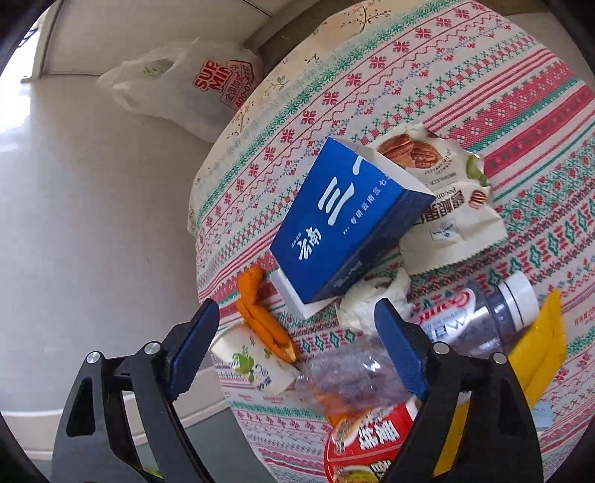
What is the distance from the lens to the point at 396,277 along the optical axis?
0.145 m

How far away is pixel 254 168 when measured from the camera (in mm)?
238

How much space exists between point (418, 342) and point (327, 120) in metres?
0.180

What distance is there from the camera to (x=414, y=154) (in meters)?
0.129

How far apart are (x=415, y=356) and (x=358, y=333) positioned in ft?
0.364

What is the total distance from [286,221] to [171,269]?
16.22 inches

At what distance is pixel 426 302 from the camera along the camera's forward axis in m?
0.140

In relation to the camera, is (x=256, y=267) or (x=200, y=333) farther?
(x=256, y=267)

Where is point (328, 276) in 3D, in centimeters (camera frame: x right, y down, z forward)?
(1.9, 2.1, 14.0)

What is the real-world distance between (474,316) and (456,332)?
0.040ft

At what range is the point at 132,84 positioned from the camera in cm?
33.3

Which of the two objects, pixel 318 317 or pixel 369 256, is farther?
pixel 318 317

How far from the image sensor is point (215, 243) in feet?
0.977

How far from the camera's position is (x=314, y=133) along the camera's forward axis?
18.8cm

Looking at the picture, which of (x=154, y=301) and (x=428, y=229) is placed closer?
(x=428, y=229)

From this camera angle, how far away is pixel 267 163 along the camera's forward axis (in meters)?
0.225

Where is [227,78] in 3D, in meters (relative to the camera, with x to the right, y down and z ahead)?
(-0.182, -0.424, 0.462)

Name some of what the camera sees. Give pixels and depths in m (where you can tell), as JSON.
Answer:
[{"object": "blue box", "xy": [349, 220], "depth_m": 0.122}, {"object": "squashed clear bottle", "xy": [483, 318]}, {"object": "cream nut packet", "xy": [446, 208], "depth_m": 0.120}]
